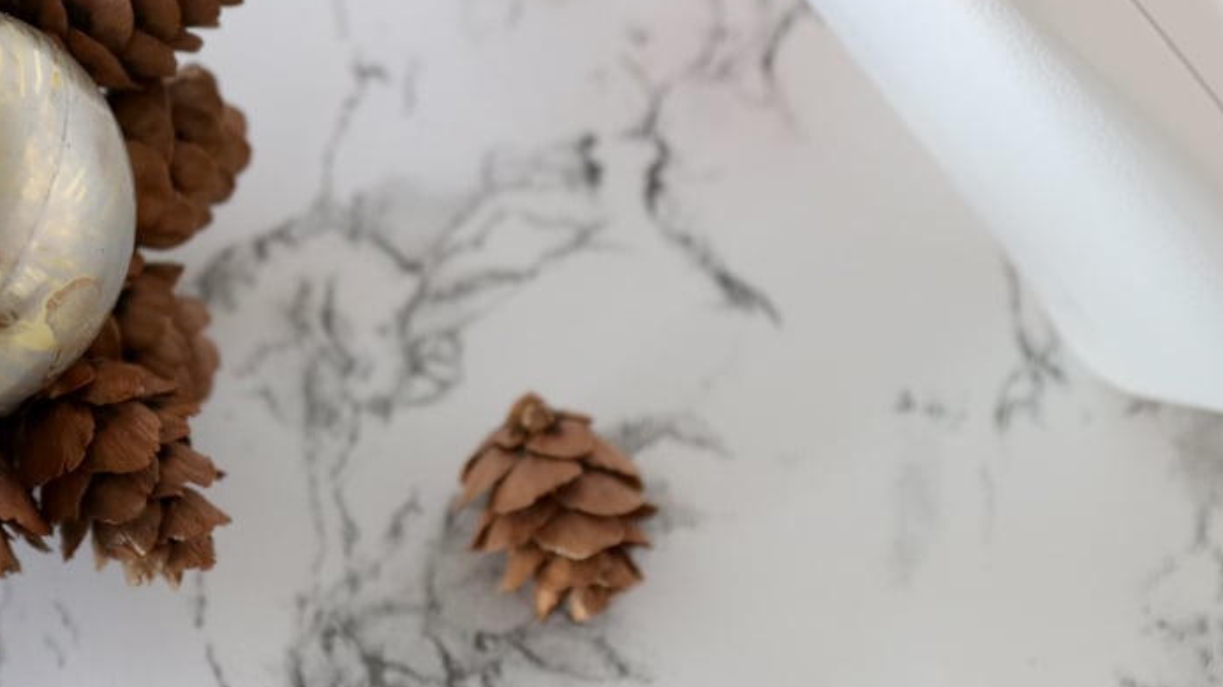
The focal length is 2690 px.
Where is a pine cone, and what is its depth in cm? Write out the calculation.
Pixel: (127, 437)
Edge pixels: (127, 573), (140, 268)
Apparent span = sqrt((140 - 127)**2 + (573 - 268)**2) = 305 px
Actual span ~ 2.8 cm
Depth = focal length * actual span / apparent span = 2690 * 2.8 / 305 = 24.7 cm
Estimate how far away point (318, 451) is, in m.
0.29
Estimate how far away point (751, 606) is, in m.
0.28
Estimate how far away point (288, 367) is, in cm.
29.1
